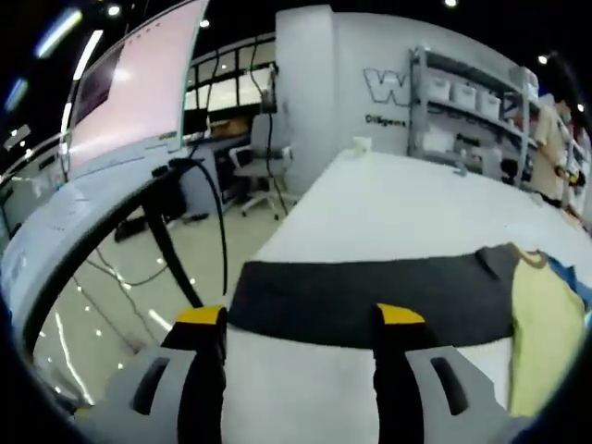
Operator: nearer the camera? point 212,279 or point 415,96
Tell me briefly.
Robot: Of point 212,279 and point 415,96, the one in front from the camera's view is point 212,279.
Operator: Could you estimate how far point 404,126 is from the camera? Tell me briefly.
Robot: Measured from the camera, point 404,126 is 66.9 in away.
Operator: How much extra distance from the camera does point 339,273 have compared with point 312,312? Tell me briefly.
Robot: Along the optical axis, point 339,273 is offset behind point 312,312 by 1.7 in.
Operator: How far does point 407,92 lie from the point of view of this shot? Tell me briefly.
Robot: Point 407,92 has a depth from the camera of 58.7 in.
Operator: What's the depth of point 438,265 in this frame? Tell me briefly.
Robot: From where the picture was taken, point 438,265 is about 8.2 in away.
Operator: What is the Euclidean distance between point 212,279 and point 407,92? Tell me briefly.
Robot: Measured in 3D, the distance from point 212,279 to point 407,92 is 94.6 in.
